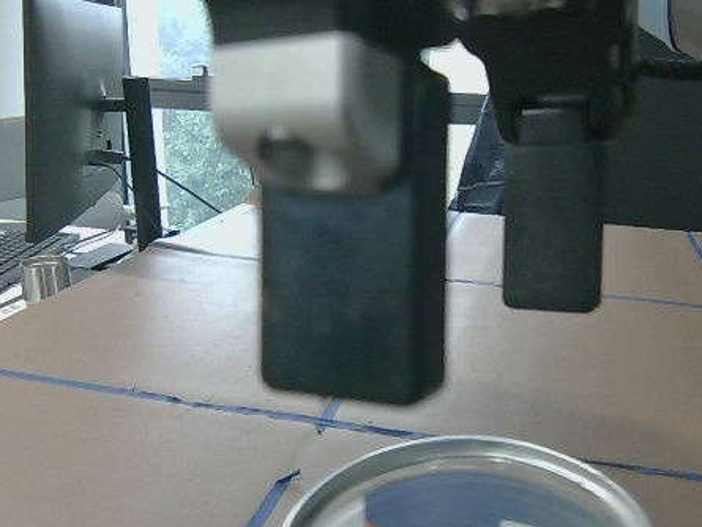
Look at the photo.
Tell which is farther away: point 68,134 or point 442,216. Of point 68,134 and point 442,216, the one farther from the camera is point 68,134.
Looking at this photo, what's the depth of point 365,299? Point 365,299 lies at roughly 12.2 centimeters from the camera.
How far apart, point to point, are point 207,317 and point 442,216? Between point 207,317 and point 442,216, the distance is 74.1 centimeters.
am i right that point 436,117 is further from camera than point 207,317 Nope.
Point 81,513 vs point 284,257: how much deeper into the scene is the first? Compared with point 284,257, point 81,513 is farther from the lens by 37.5 centimeters.
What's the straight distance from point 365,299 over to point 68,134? Measured point to point, point 365,299 and point 68,134 are 104.1 centimeters apart.
